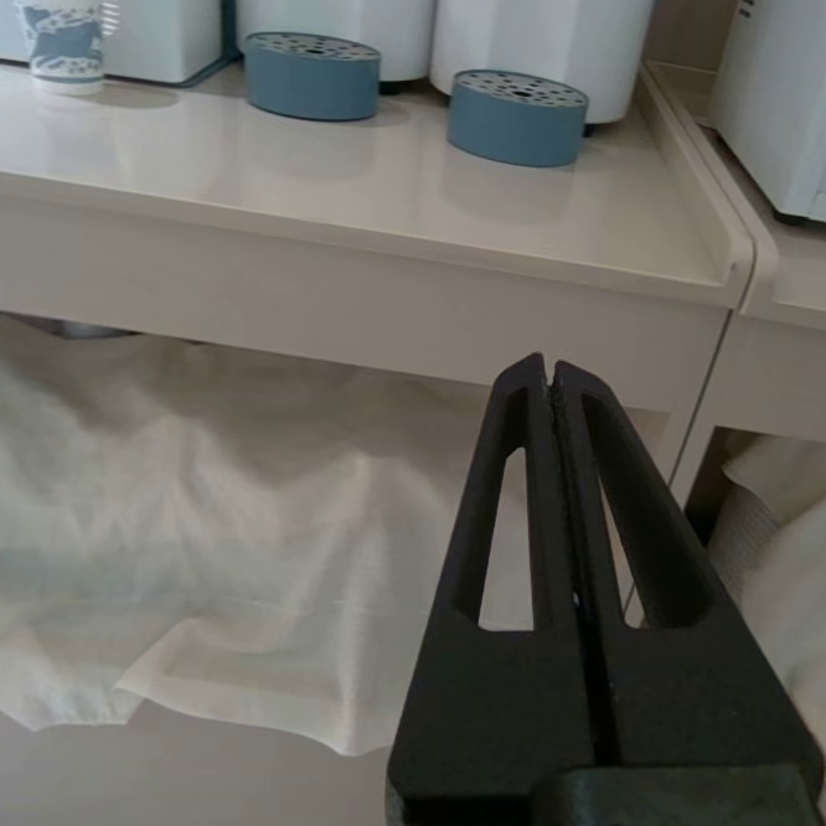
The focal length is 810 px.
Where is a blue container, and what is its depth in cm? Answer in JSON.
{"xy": [310, 71], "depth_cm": 67.6}
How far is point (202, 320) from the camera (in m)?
0.56
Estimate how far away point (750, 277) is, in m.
0.51
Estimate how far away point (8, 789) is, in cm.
91.3
